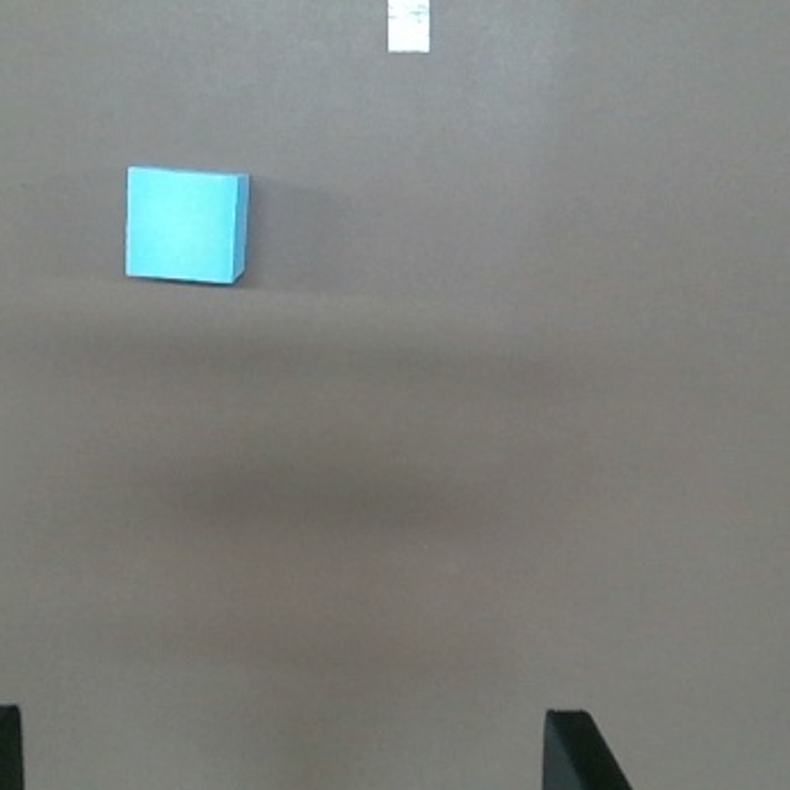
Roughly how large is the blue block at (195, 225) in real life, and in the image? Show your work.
Real size: about 6.5 cm
Opposite edges: (128, 222), (244, 228)
Size in the image = sqrt((244 - 128)^2 + (228 - 222)^2) = 116 px
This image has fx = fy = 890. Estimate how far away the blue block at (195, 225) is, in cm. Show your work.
Depth = focal length * real size / size in the image = 890 * 6.5 / 116 = 49.9 cm
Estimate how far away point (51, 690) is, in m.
0.642
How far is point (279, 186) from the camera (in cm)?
55.0
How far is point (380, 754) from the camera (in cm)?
65.5
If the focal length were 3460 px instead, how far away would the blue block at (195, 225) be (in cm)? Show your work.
Depth = focal length * real size / size in the image = 3460 * 6.5 / 116 = 193.9 cm
